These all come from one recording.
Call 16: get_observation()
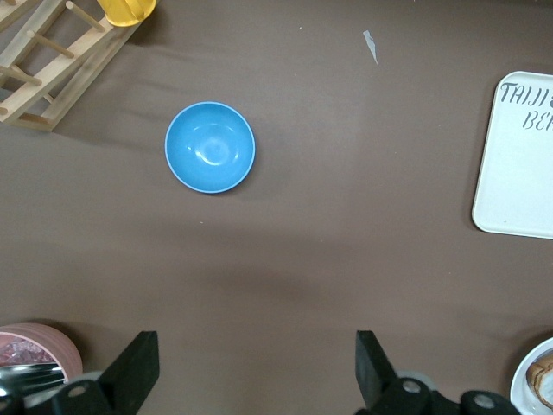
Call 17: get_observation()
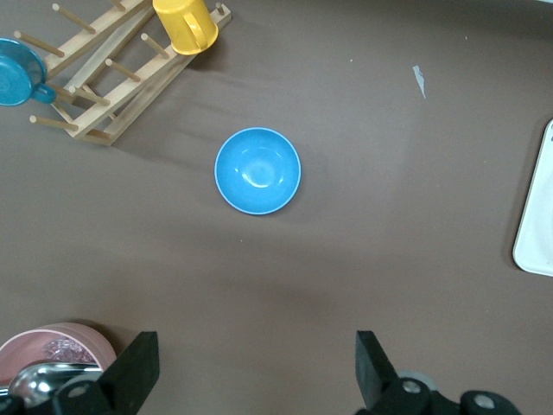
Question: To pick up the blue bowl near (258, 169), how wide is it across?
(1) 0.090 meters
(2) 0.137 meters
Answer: (2) 0.137 meters

